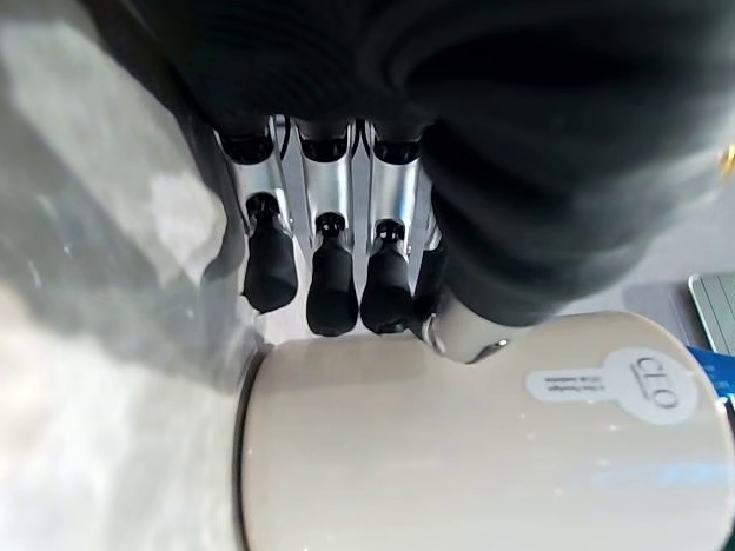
Is the spot at (207, 280) or the spot at (152, 472) the nearer one?
=> The closer one is the spot at (152, 472).
Determine whether the spot at (197, 393) is positioned at a distance of less than 0.057m from the camera. Return a boolean.
=> false
Out of the spot at (205, 420) and the spot at (469, 273), which one is the farther away?
=> The farther one is the spot at (205, 420).
distance the spot at (207, 280) and the spot at (282, 81)
Report lengths in m.
=> Just about 0.064m.
camera to the spot at (282, 81) distance pls
Report lengths in m.
=> 0.072m or so.
